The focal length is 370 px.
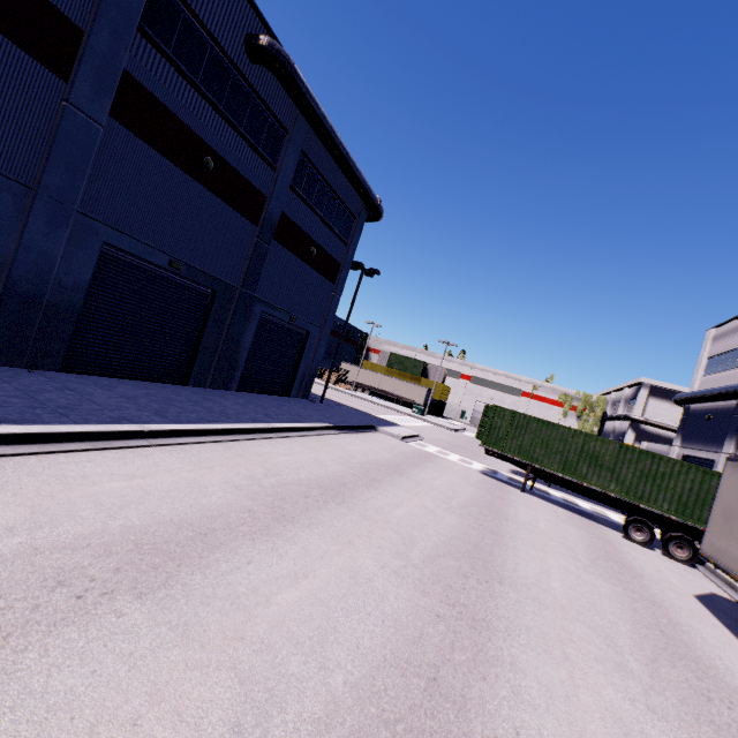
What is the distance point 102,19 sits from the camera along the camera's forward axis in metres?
10.1

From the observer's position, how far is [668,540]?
13.9 m

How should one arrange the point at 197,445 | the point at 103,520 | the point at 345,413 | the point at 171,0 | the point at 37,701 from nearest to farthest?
the point at 37,701 → the point at 103,520 → the point at 197,445 → the point at 171,0 → the point at 345,413

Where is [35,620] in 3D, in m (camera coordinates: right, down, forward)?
(-3.11, 2.35, 3.44)

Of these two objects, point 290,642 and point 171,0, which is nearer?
point 290,642

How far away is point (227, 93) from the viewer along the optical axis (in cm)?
1434

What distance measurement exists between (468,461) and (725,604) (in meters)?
12.4

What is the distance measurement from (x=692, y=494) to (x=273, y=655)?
16.8 meters

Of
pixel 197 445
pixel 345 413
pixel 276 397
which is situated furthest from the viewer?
pixel 345 413

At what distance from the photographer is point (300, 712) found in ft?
11.1

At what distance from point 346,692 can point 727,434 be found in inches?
1208

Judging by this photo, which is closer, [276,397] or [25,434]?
[25,434]

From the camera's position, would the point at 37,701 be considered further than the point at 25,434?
No

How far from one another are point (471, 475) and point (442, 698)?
568 inches

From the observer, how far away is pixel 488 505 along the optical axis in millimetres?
13070

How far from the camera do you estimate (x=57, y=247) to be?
10.6 metres

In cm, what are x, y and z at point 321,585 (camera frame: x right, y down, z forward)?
(-70, 314, 537)

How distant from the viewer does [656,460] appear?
14.8m

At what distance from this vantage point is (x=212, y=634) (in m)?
3.91

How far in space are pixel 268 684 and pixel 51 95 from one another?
1416 cm

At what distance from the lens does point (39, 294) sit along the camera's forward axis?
34.7ft

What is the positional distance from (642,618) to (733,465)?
5000 mm

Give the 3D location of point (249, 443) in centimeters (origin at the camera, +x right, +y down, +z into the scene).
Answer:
(-369, 230, 1140)
